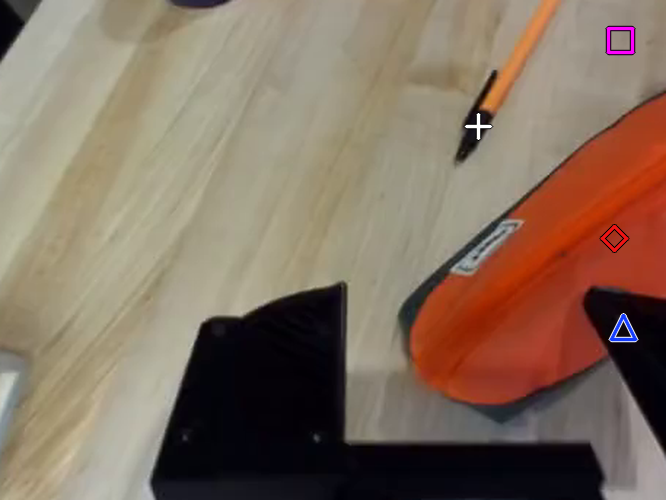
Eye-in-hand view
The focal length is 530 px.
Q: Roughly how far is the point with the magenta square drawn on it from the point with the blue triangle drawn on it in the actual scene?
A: about 24.4 cm
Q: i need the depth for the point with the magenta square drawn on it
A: about 33.2 cm
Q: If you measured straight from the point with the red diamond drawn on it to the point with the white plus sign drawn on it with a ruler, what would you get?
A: about 13.5 cm
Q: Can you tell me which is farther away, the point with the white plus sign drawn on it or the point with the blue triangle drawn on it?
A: the point with the white plus sign drawn on it
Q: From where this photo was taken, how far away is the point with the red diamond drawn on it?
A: about 19.8 cm
